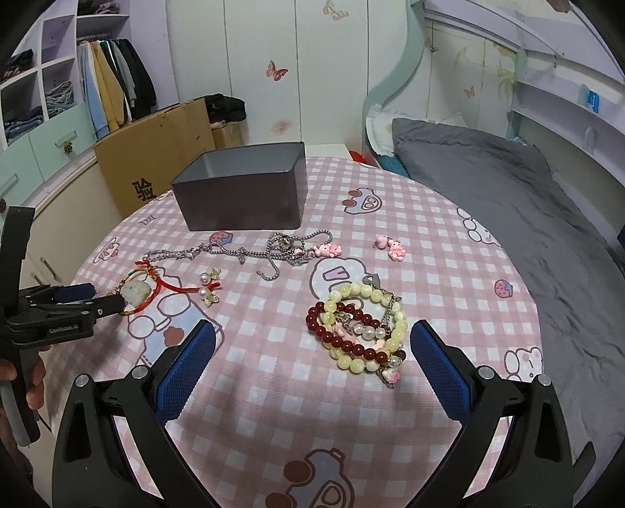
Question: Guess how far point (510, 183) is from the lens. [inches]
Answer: Its depth is about 28.7 inches.

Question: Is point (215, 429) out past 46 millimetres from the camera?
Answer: yes

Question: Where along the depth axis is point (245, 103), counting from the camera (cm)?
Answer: 118.4 centimetres from the camera.

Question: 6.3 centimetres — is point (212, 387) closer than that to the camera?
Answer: no

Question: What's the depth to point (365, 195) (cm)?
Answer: It's roughly 30.1 centimetres from the lens.

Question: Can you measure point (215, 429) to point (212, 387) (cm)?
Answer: Around 3.1 centimetres, point to point.

